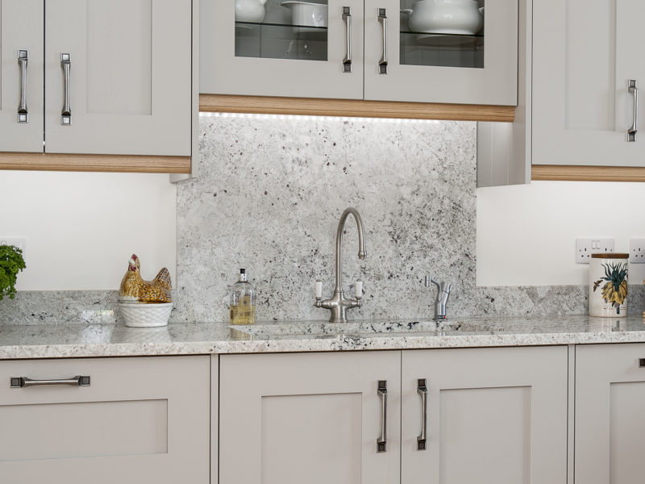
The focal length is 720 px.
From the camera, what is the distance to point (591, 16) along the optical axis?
226 cm

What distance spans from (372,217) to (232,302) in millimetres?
563

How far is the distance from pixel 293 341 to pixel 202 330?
37 centimetres

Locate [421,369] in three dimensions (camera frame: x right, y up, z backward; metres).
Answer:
(0.27, -0.35, -1.99)

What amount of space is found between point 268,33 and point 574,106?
98 centimetres

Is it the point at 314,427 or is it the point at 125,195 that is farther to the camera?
the point at 125,195

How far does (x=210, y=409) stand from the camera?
1.88 metres

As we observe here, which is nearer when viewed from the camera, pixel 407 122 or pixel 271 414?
pixel 271 414

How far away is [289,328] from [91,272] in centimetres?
67

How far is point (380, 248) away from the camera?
2.48 metres

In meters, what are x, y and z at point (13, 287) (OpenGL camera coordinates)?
(-0.91, -0.13, -2.11)

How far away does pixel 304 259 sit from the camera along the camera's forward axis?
2426 millimetres

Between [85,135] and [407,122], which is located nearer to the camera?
[85,135]

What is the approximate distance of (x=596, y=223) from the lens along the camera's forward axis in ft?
8.71

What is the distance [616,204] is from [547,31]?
782mm

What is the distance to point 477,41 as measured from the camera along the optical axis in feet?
7.32

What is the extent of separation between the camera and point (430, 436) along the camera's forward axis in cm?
200

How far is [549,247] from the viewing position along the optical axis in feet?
8.61

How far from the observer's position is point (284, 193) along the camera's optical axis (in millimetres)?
2418

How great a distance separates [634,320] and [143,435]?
1635mm

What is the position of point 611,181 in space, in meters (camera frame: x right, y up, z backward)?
(0.99, 0.21, -2.46)
